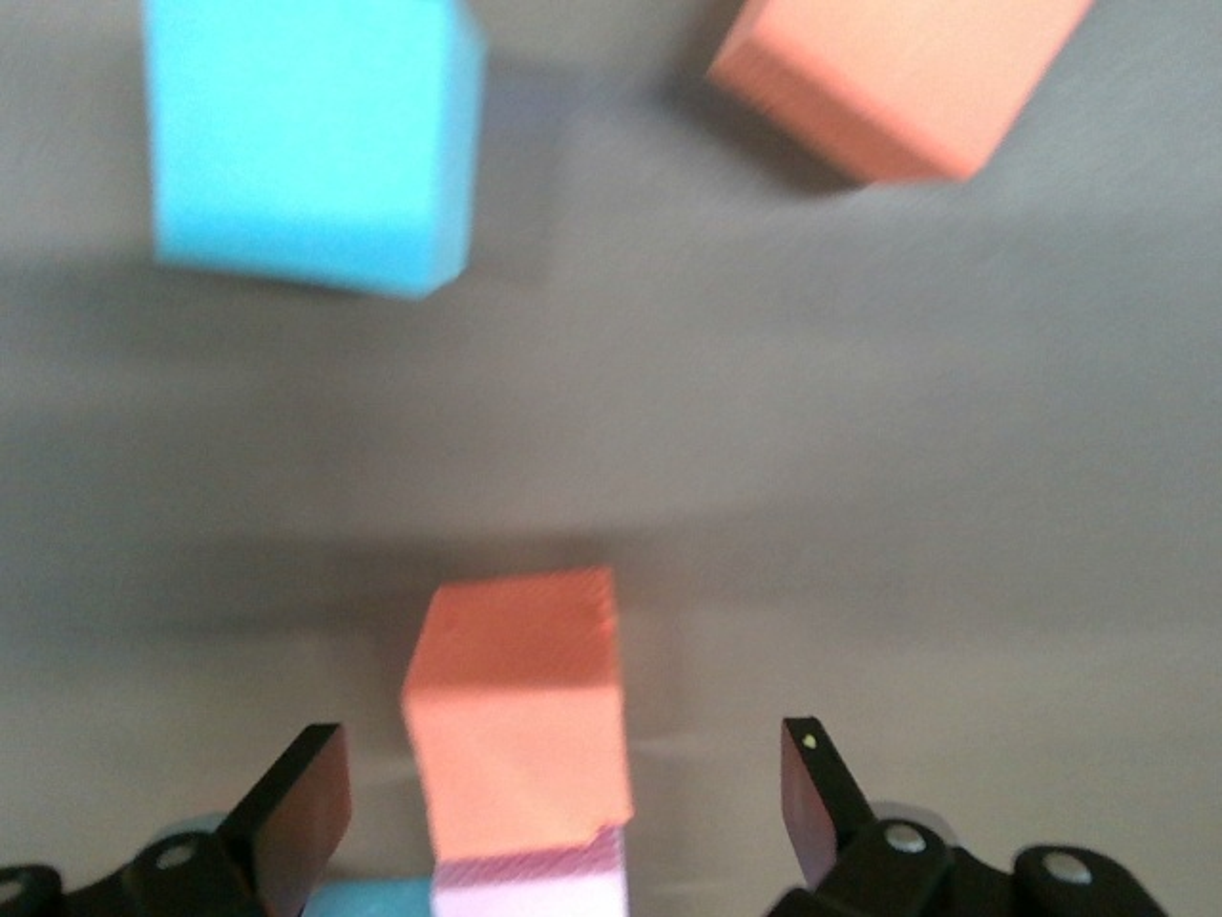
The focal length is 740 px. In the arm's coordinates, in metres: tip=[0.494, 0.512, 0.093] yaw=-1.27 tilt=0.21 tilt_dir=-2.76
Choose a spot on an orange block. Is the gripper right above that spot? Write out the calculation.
Orange block: at (518, 709)
Going straight down, the gripper lands at: (575, 548)
Offset right in the image ~ -0.014 m
Offset up in the image ~ -0.020 m
Image right, in the arm's axes = (cos(yaw), sin(yaw)) = (cos(-1.27), sin(-1.27)) = (0.296, -0.955)
Image up, in the arm's axes = (-sin(yaw), cos(yaw)) = (0.955, 0.296)
Move = offset right * image right + offset up * image up = -0.014 * (0.296, -0.955) + (-0.020) * (0.955, 0.296) = (-0.023, 0.007) m
Target = tip + move = (0.494, 0.512) + (-0.023, 0.007) = (0.471, 0.519) m
Length of the move = sqrt((-0.023)**2 + 0.007**2) = 0.024 m
Lined up (within 0.02 m)? 0.024 >= 0.02, so no
